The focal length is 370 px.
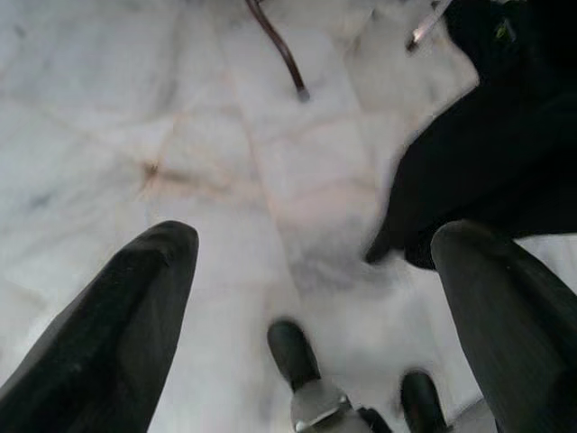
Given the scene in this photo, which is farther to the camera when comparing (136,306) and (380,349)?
(380,349)

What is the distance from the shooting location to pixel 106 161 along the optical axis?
2.390 ft

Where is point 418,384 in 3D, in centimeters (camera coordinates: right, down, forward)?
(21.0, 27.9, 60.2)

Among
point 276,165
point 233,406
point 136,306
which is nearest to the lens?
point 136,306

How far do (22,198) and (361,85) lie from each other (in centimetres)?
75.2

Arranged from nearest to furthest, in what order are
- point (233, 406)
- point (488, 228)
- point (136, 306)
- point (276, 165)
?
point (136, 306), point (488, 228), point (233, 406), point (276, 165)

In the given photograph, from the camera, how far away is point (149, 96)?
79.4cm

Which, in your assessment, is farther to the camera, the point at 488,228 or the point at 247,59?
the point at 247,59

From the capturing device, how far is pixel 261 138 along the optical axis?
2.577 feet

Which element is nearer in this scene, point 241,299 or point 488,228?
point 488,228

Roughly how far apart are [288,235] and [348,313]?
0.616ft

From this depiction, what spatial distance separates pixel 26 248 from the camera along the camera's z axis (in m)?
0.656

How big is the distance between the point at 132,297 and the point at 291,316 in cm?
64.1

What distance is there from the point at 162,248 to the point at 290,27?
938 millimetres

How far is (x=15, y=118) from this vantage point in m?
0.764

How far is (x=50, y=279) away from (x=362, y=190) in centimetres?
62.0

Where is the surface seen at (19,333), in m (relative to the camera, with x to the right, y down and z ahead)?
(-0.462, 0.199, 0.616)

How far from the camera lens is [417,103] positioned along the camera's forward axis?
0.879 metres

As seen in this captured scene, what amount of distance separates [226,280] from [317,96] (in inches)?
18.18

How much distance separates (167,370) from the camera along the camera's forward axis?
0.080 metres

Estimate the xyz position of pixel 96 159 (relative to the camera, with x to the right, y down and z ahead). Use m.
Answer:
(-0.393, -0.113, 0.730)

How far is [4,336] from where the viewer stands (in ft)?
2.011

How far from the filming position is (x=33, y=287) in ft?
2.096
